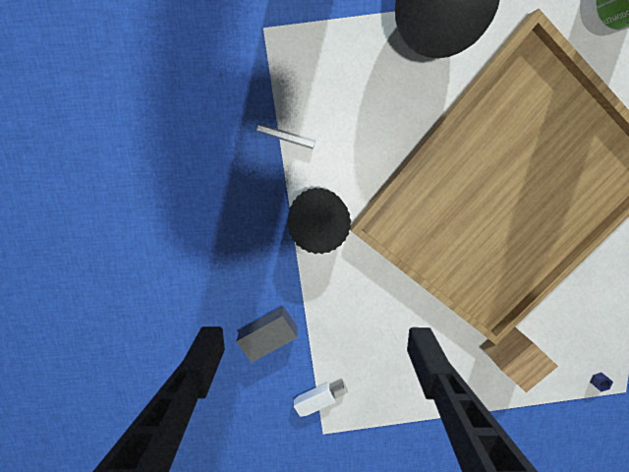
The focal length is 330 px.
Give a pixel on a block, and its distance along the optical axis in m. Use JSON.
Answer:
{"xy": [267, 334], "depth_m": 0.304}

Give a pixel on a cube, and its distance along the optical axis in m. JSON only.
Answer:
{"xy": [520, 359], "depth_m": 0.301}

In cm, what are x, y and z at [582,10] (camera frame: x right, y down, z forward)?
(20.7, -17.4, 25.8)

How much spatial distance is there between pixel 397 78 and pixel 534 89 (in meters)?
0.113

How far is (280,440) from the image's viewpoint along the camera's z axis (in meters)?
0.362

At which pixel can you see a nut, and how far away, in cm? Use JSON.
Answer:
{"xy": [601, 382], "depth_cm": 34.8}

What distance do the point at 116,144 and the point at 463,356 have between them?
378 millimetres

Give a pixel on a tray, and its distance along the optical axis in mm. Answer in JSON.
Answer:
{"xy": [508, 183], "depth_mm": 292}

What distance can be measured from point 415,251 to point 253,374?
0.201m

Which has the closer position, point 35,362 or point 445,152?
point 445,152

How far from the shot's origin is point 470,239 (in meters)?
0.305

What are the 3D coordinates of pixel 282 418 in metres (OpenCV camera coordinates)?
(-0.034, 0.193, 0.354)

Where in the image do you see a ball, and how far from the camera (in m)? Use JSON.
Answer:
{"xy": [443, 25], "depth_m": 0.207}

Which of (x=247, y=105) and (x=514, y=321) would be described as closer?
(x=247, y=105)

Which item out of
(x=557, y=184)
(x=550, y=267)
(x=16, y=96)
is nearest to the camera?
(x=16, y=96)

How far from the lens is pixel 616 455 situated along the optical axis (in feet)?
1.279

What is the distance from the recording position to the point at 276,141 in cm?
27.8

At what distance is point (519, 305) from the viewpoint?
323mm

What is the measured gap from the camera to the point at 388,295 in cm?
31.9

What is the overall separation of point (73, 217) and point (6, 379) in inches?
7.31

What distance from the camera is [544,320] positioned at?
13.17 inches

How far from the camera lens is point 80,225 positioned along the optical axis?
0.289 meters

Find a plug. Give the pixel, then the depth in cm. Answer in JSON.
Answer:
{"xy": [318, 397], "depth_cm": 33.3}
